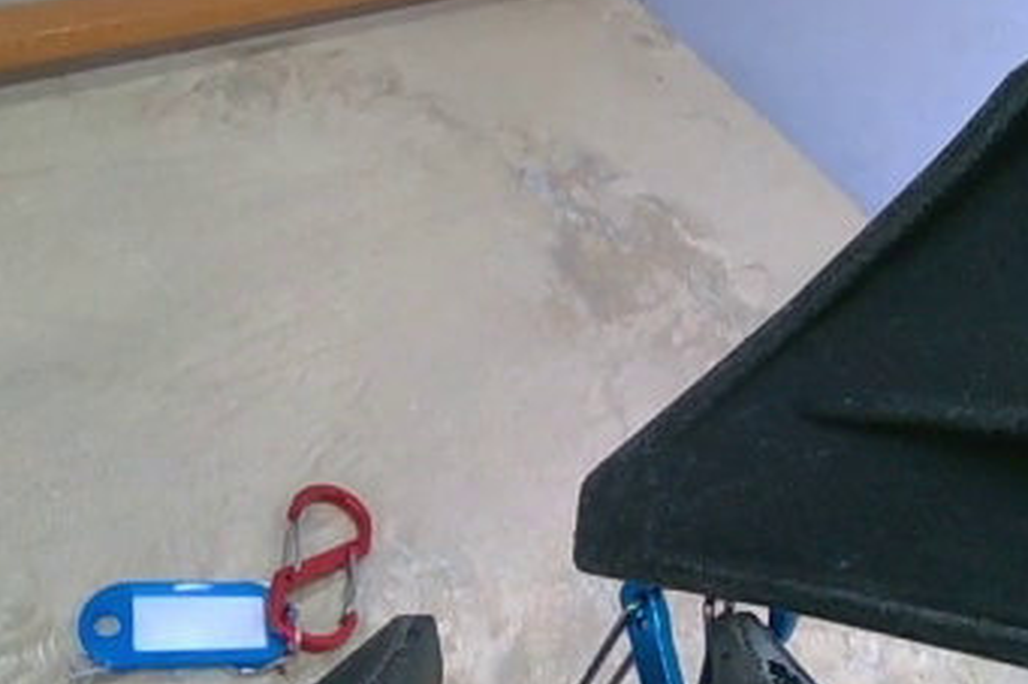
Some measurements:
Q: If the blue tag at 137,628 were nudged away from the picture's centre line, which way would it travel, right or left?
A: left
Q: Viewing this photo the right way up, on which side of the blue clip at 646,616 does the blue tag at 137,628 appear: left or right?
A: left
